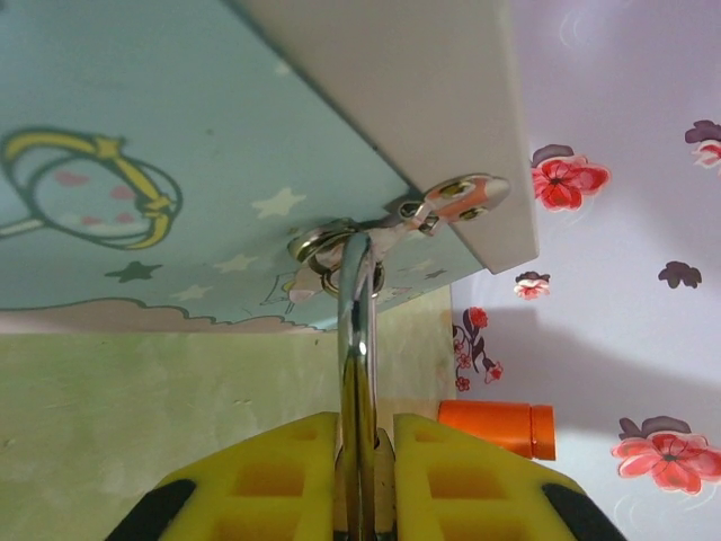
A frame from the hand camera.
Operator: How far into the scene is the surface at (580, 389), counting from the camera?
A. 334 millimetres
B. 560 millimetres
C. 199 millimetres
D. 938 millimetres
Robot: B.
Operator: Work out how far the orange cylinder seen at (497, 428) is from the surface at (534, 440).
A. 16 millimetres
B. 34 millimetres
C. 73 millimetres
Robot: B.
Operator: Is the surface at (579, 475) located more distant from the camera compared to the surface at (534, 440)?
A. Yes
B. No
Robot: A.
Operator: Which of these is closer to the viewer: the surface at (551, 125) or the orange cylinder seen at (497, 428)?
A. the orange cylinder seen at (497, 428)
B. the surface at (551, 125)
Robot: A.
Operator: For the log: distance between the surface at (633, 254) and the surface at (580, 389)?
A. 181 millimetres
B. 779 millimetres
C. 88 millimetres
D. 376 millimetres
Robot: A.
Operator: Tell me which of the surface at (462, 458) and the surface at (633, 254) is more distant from the lens.
A. the surface at (633, 254)
B. the surface at (462, 458)
Robot: A.
Operator: Let me know the depth of the surface at (326, 425).
A. 137 millimetres
B. 224 millimetres
C. 368 millimetres
D. 83 millimetres
Robot: D.
